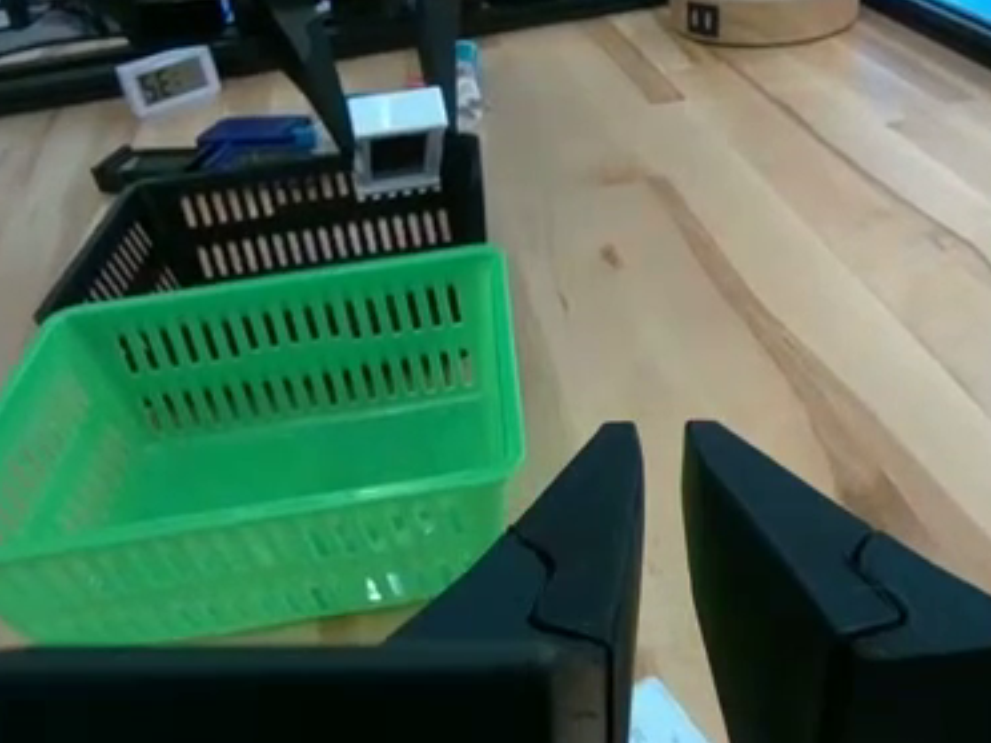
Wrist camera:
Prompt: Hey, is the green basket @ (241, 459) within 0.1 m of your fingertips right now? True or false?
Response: False.

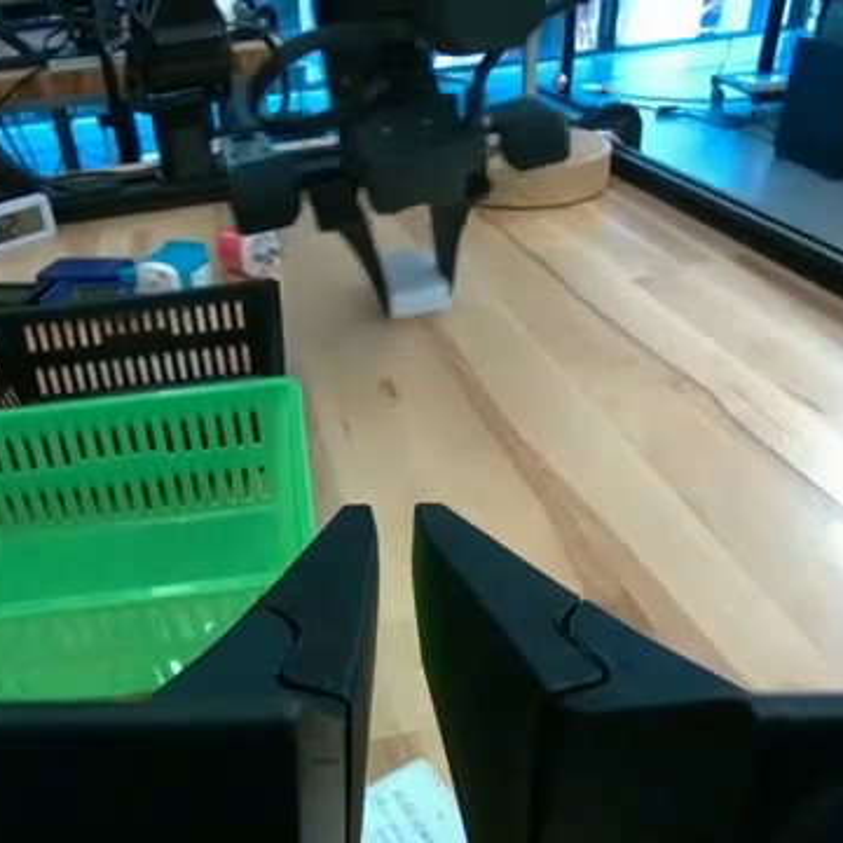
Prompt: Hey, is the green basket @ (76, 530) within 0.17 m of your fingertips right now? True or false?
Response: False.

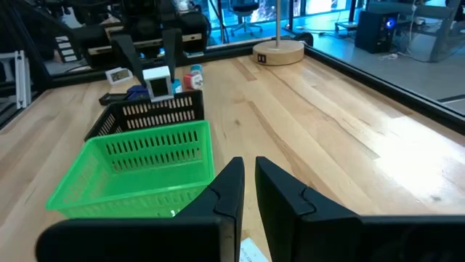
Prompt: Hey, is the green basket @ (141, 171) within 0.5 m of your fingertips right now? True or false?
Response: True.

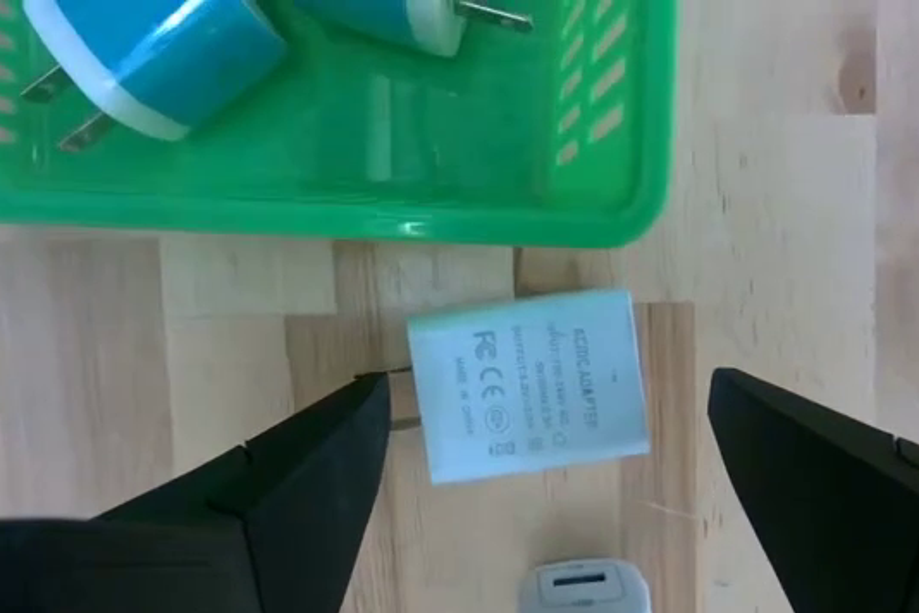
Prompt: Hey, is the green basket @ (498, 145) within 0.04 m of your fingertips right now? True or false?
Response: False.

